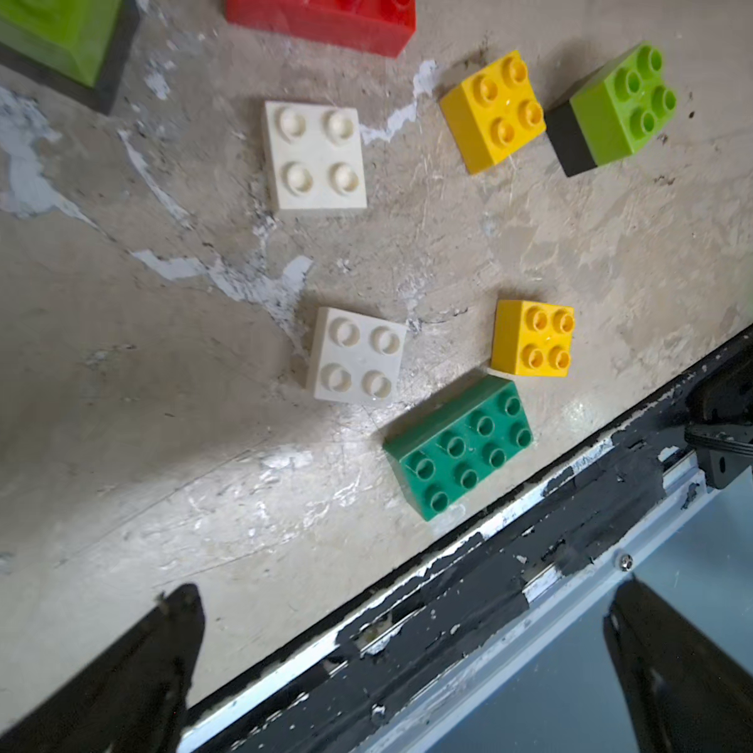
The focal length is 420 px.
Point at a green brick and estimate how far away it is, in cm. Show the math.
Location: (469, 437)
Opposite edges: (401, 485), (521, 405)
Apparent size = sqrt((521 - 401)**2 + (485 - 405)**2) = 144 px
True size ~ 6.4 cm
Distance from the camera = focal length * true size / apparent size = 420 * 6.4 / 144 = 18.7 cm
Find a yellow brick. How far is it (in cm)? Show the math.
Location: (490, 108)
Opposite edges: (452, 131), (534, 94)
Apparent size = sqrt((534 - 452)**2 + (131 - 94)**2) = 90 px
True size ~ 3.7 cm
Distance from the camera = focal length * true size / apparent size = 420 * 3.7 / 90 = 17.3 cm
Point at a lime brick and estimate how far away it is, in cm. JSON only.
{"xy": [59, 32], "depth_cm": 10.2}
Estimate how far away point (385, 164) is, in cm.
17.6
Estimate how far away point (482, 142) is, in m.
0.17
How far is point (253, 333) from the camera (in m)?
0.16
